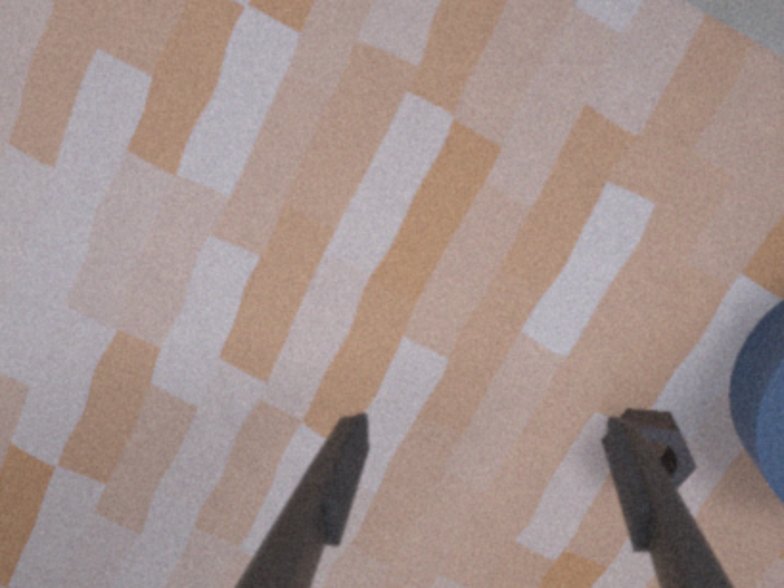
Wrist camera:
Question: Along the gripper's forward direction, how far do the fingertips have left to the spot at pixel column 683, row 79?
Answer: ~0.044 m

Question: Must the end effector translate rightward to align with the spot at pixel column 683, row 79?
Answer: yes

